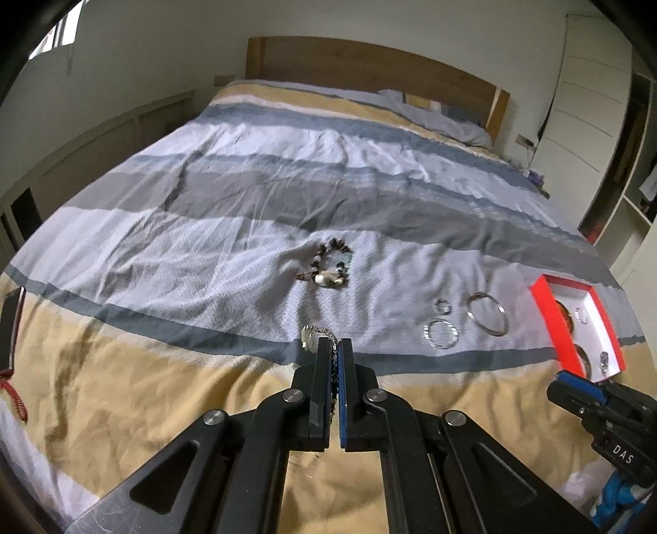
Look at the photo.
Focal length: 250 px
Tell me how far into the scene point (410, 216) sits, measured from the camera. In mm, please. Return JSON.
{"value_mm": 411}

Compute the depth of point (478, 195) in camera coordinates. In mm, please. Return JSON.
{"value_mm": 581}

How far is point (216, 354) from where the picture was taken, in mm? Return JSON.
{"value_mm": 199}

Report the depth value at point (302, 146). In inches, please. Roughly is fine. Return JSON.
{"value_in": 23}

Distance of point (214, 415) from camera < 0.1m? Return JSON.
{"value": true}

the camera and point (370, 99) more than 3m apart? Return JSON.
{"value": false}

